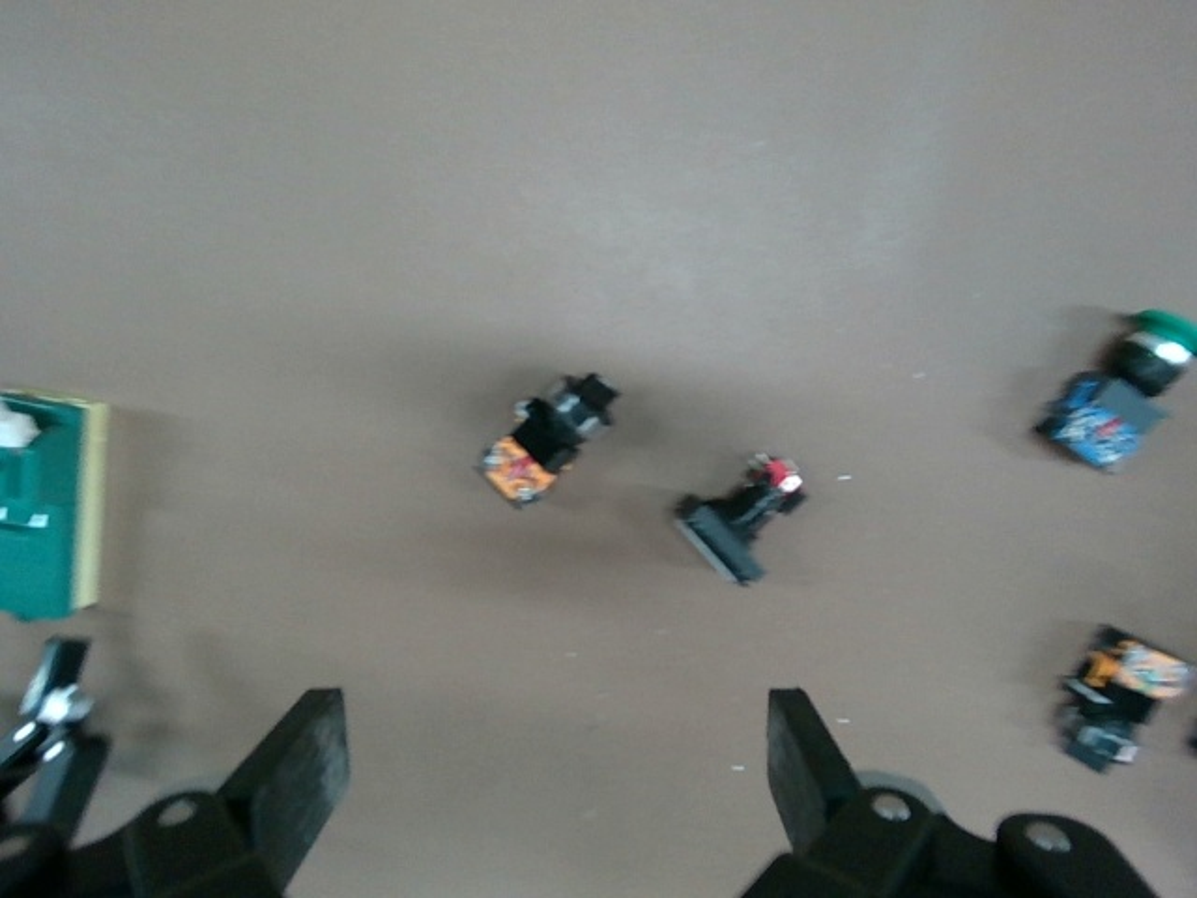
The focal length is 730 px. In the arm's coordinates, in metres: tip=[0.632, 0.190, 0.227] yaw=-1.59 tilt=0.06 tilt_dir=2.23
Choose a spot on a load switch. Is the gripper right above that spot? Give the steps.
Load switch: pixel (47, 506)
Going straight down, the gripper lands at: (599, 494)
Error right in the picture ≈ -0.287 m
Error up in the picture ≈ 0.001 m
Picture right, in the arm's axes = (cos(yaw), sin(yaw)) = (cos(-1.59), sin(-1.59)) = (-0.019, -1.000)
Picture up, in the arm's axes = (-sin(yaw), cos(yaw)) = (1.000, -0.019)
Move = error right × picture right + error up × picture up = -0.287 × (-0.019, -1.000) + 0.001 × (1.000, -0.019) = (0.006, 0.287) m
Goal = tip + move = (0.632, 0.190) + (0.006, 0.287) = (0.638, 0.477) m
Length of the move = √(0.006² + 0.287²) = 0.287 m
Lined up (within 0.02 m)? 0.287 ≥ 0.02, so no
